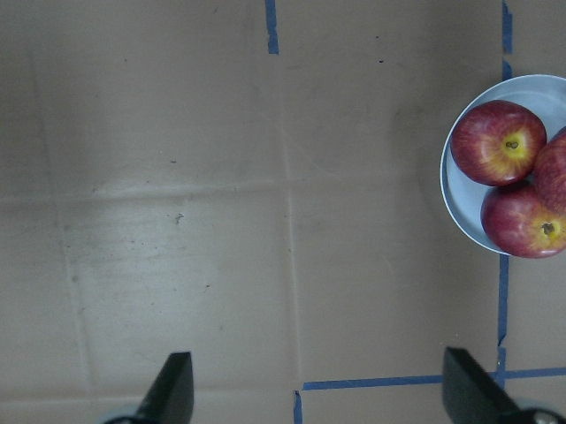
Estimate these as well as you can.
Q1. Does the apple seen at 498,137 fit in 45 mm of space side to side? Return a boolean.
A1. false

